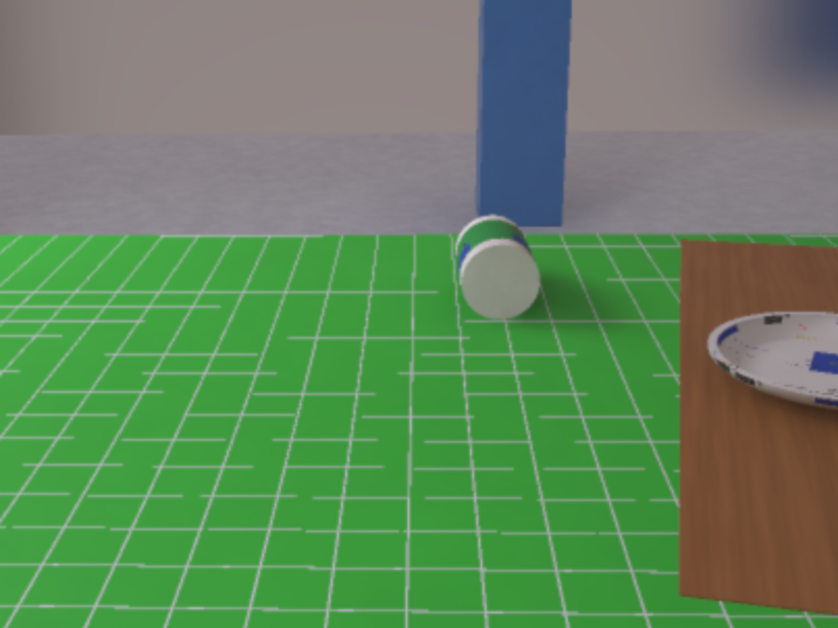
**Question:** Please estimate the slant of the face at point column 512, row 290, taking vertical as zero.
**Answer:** 0 degrees.

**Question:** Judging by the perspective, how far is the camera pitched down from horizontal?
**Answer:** 19 degrees.

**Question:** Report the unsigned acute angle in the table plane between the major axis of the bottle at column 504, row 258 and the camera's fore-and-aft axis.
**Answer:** 1 degree.

